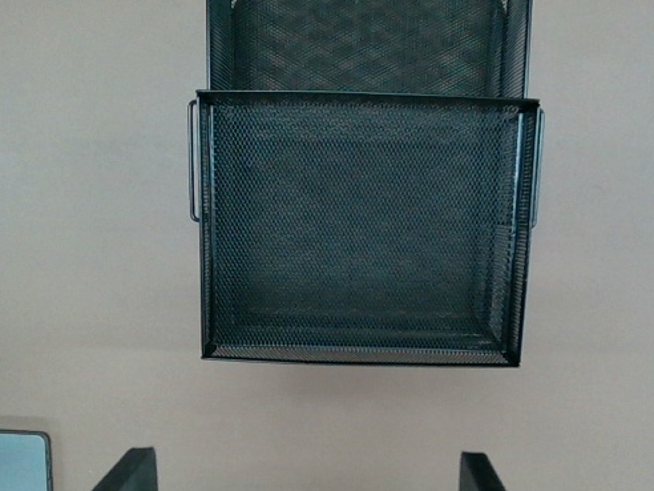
Is the gap between the camera and the spot at 247,458 smaller than 0.4 m?
nope
What's the camera's distance to the spot at 561,193?
0.524 m
Estimate depth: the spot at 594,109.
0.516 m
Along the viewing direction, how far away is the spot at 509,445?
0.550 m
does the spot at 221,104 sit closer to the lens than the spot at 505,411 does
yep
distance camera the spot at 558,68
0.514 m
Estimate the true distance between the spot at 594,109 and the spot at 221,104.
0.372 m
